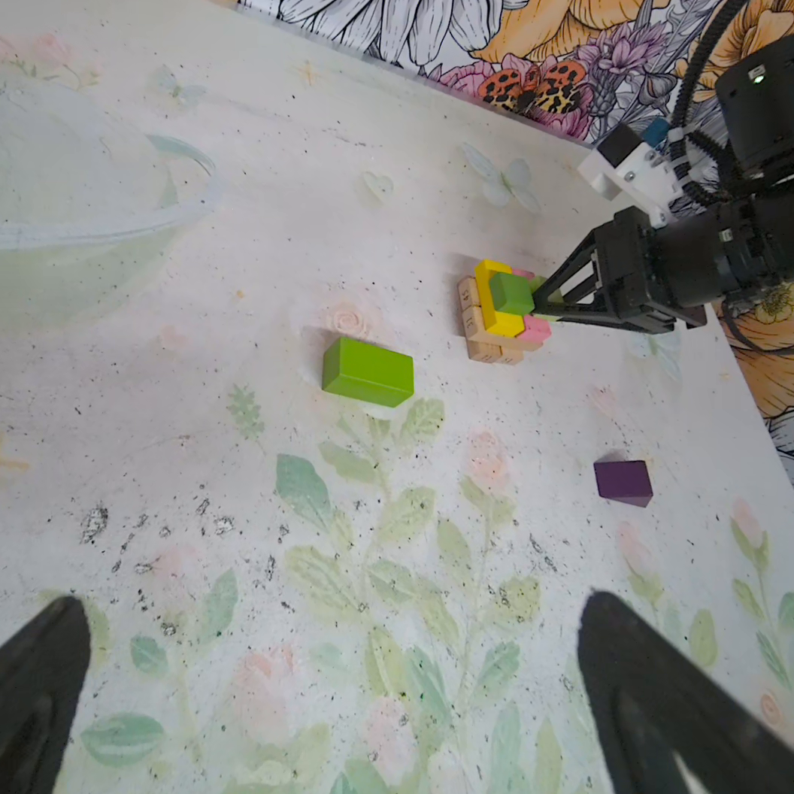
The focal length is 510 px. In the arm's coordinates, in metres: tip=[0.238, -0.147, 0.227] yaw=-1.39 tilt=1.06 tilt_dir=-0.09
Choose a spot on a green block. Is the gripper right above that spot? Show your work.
Green block: pixel (368, 371)
Spot straight below the gripper: (155, 650)
Gap right in the image ~ 0.112 m
Gap up in the image ~ 0.157 m
Image right, in the arm's axes = (cos(yaw), sin(yaw)) = (cos(-1.39), sin(-1.39)) = (0.180, -0.984)
Image up, in the arm's axes = (-sin(yaw), cos(yaw)) = (0.984, 0.180)
Move = gap right * image right + gap up * image up = 0.112 * (0.180, -0.984) + 0.157 * (0.984, 0.180) = (0.175, -0.082) m
Goal = tip + move = (0.238, -0.147) + (0.175, -0.082) = (0.413, -0.229) m
Length of the move = sqrt(0.175**2 + (-0.082)**2) = 0.193 m
Lined up (within 0.02 m)? 0.193 >= 0.02, so no
